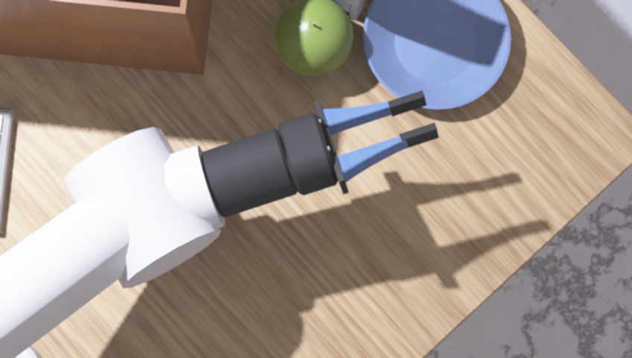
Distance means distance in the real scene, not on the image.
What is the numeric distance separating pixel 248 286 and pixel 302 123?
21.0 centimetres

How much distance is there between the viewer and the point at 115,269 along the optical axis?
1.213m

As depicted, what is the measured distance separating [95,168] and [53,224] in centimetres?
6.5

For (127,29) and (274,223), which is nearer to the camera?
(127,29)

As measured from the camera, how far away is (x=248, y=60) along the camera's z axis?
1.409 meters

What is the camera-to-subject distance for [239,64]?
140.8 centimetres

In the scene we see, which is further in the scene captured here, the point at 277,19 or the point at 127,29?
the point at 277,19

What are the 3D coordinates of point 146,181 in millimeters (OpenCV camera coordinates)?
(-157, 2, 1221)

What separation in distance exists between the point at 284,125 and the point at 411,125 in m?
0.195

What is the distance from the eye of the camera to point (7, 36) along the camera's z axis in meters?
1.333

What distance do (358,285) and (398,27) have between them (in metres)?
0.279

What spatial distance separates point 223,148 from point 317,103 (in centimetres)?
10.5

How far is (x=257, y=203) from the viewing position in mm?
1249

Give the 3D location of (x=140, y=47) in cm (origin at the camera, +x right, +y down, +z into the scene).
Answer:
(-17.5, -13.1, 132.0)

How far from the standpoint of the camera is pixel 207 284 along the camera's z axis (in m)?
1.367

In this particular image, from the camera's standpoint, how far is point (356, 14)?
139.5 centimetres

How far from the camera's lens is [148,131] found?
1.249m

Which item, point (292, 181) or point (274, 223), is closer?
point (292, 181)

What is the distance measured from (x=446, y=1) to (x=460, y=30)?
36mm

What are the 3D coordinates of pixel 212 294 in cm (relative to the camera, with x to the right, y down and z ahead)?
(-10.7, 12.0, 136.6)

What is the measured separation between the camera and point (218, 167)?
123.4 centimetres
